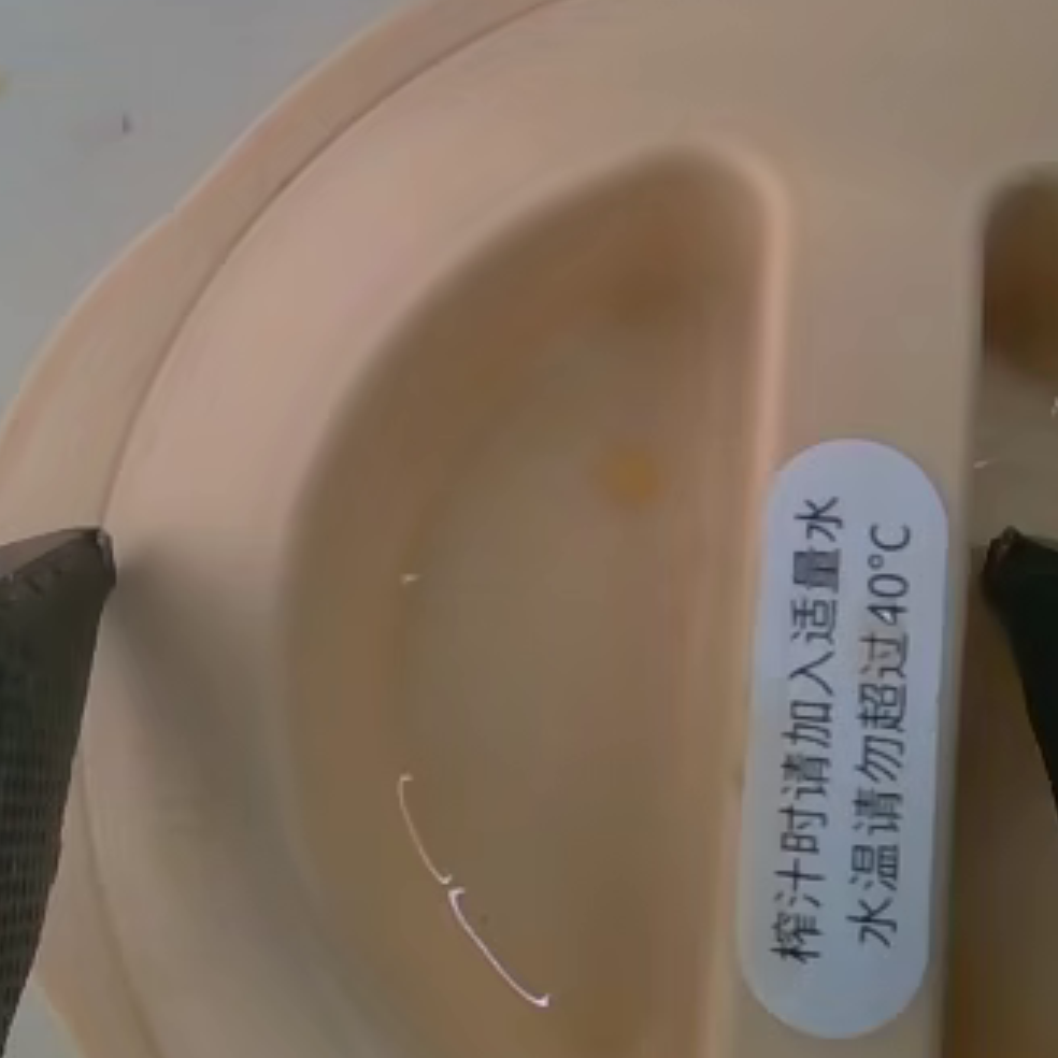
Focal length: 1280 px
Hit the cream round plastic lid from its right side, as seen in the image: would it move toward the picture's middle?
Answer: yes
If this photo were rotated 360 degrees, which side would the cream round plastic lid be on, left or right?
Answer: right
